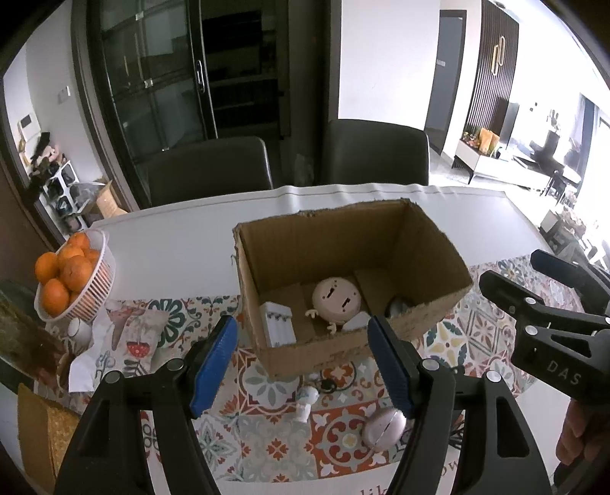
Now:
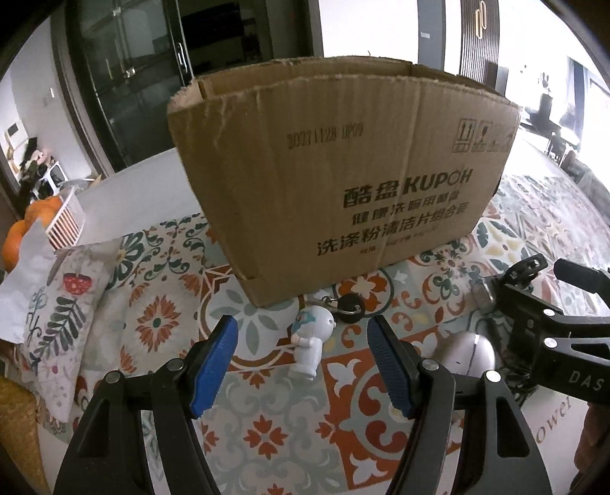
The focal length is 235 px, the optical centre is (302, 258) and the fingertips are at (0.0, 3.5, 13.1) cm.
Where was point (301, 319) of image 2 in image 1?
[301, 393]
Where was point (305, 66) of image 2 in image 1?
[321, 217]
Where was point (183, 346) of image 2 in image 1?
[228, 398]
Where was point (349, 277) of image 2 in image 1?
[331, 366]
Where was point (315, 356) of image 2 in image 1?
[307, 413]
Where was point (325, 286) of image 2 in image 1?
[315, 370]
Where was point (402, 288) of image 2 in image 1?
[361, 375]
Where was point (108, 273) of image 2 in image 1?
[158, 336]
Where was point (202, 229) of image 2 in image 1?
[233, 313]
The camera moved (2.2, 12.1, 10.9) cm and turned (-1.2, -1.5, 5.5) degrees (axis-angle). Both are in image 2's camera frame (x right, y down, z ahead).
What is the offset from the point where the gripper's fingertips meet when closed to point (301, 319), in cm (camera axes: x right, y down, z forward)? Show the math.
Same point in image 1: (301, 393)
Lens distortion: too large to triangulate
Estimated depth ≈ 14.7 cm
Right of the camera = (x − centre x) × depth ÷ focal length = (301 − 302) × 14.7 ÷ 235 = -0.1 cm
Down from the camera = (y − centre y) × depth ÷ focal length = (319 − 258) × 14.7 ÷ 235 = 3.8 cm
Offset = (right, down, depth) − fingertips = (-0.1, 3.8, 14.7) − (0.0, 3.5, 13.1) = (-0.1, 0.3, 1.6) cm
Between the fingers? maybe
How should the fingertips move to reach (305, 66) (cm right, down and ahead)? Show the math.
Same point in image 1: (321, 217)
Lens distortion: too large to triangulate
Estimated depth ≈ 16.1 cm
Right of the camera ≈ 0.3 cm
Down from the camera ≈ -17.7 cm
Offset = (right, down, depth) − fingertips = (0.3, -17.7, 16.1) − (0.0, 3.5, 13.1) = (0.3, -21.2, 3.0) cm
Between the fingers? no
